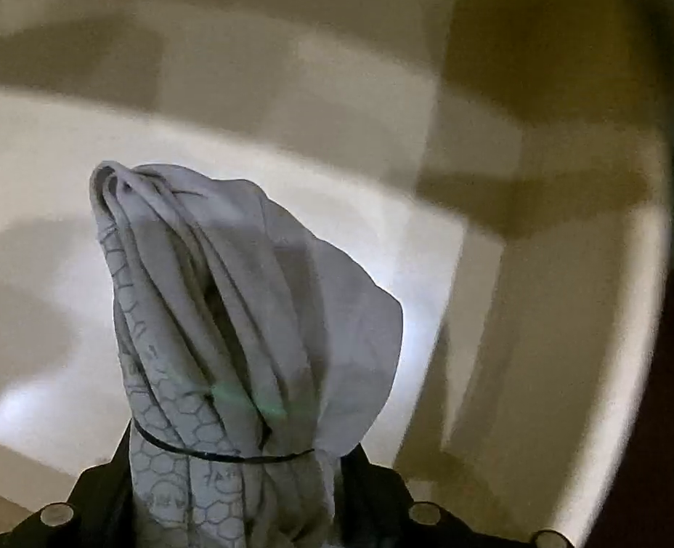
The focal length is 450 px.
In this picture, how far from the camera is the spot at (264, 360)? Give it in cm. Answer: 8.2 centimeters.
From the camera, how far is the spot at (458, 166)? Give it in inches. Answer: 6.7 inches.
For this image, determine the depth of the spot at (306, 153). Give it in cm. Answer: 15.7 centimeters.
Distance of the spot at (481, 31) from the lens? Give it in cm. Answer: 17.9 centimeters.
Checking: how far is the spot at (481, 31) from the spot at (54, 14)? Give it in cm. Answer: 18.9 centimeters.
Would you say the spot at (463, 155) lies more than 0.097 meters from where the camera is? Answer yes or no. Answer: Yes.
